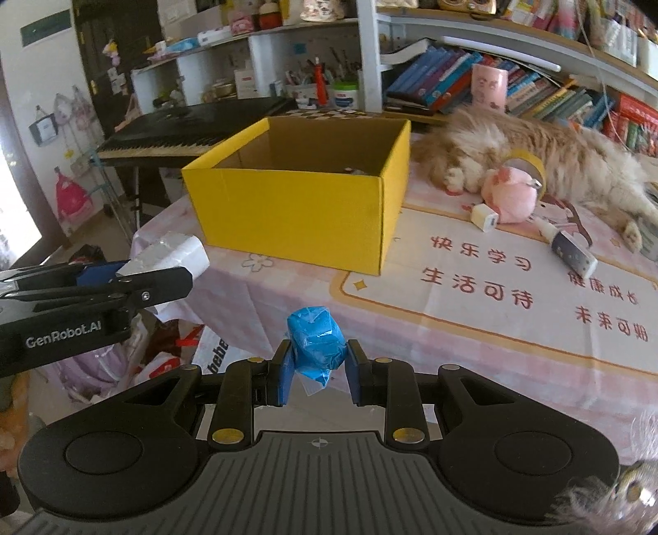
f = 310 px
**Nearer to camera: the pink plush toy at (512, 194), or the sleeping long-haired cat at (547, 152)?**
The closer one is the pink plush toy.

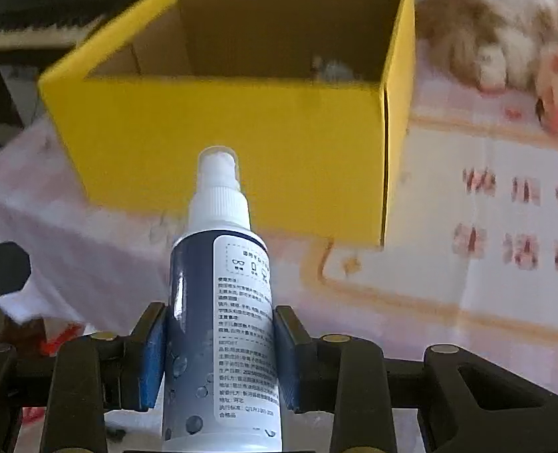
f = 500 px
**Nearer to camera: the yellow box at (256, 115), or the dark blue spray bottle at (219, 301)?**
The closer one is the dark blue spray bottle.

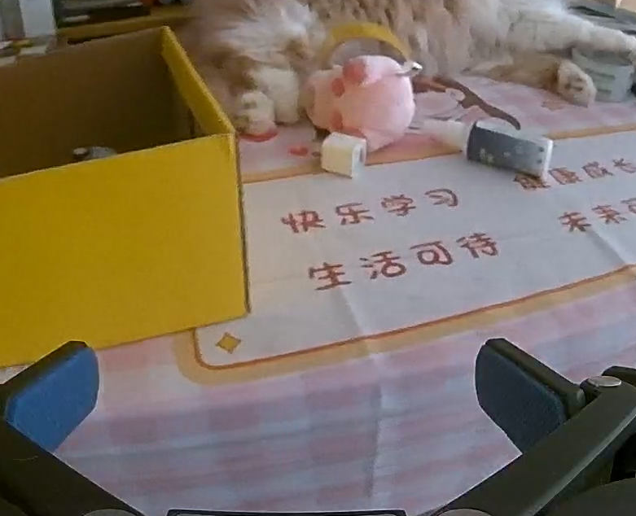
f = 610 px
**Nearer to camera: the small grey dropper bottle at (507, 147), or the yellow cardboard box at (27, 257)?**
The closer one is the yellow cardboard box.

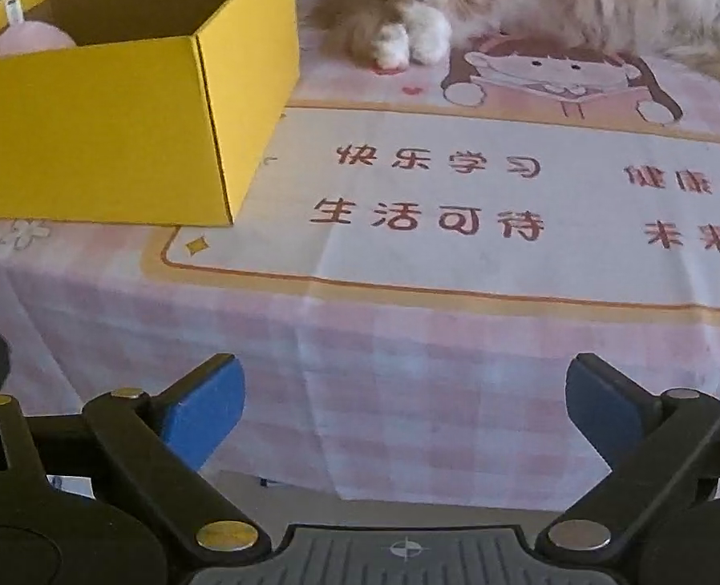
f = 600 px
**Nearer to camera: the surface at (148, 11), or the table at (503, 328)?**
The closer one is the table at (503, 328).

